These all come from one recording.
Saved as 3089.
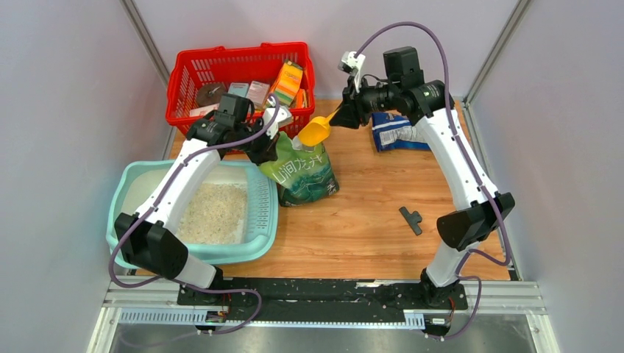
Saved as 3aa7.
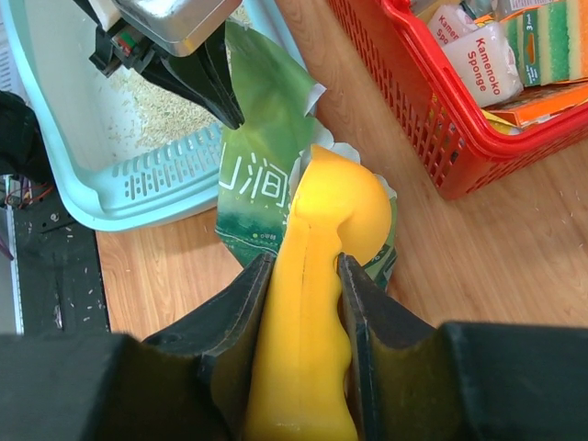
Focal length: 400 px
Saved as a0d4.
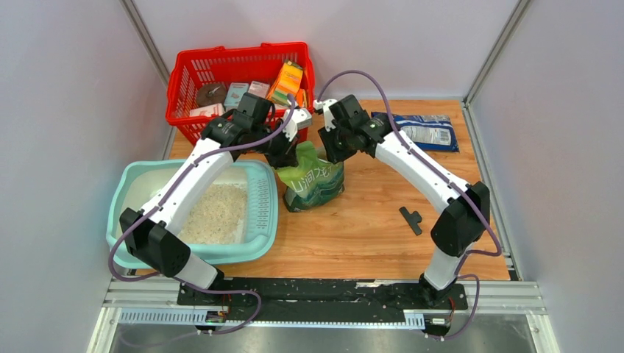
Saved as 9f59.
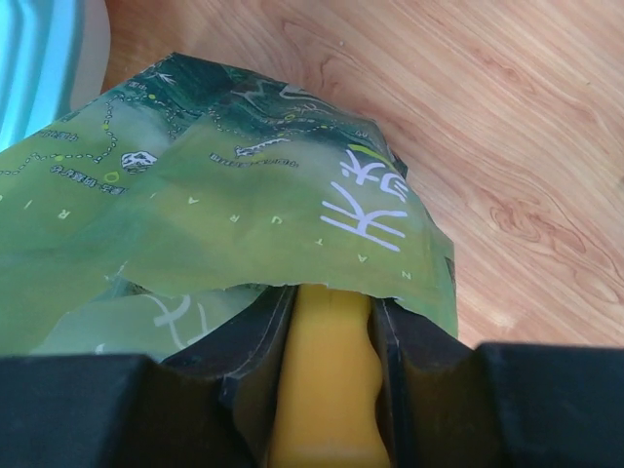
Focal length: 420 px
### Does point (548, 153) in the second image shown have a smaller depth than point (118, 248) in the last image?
no

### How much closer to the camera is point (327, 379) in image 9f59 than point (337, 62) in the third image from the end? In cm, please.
47.5 centimeters

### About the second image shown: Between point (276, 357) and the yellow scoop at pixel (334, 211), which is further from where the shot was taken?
the yellow scoop at pixel (334, 211)

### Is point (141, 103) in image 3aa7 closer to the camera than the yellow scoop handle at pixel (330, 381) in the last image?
no

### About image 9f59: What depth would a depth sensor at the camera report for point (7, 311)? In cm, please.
12.1 centimeters

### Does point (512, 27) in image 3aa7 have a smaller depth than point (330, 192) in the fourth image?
no

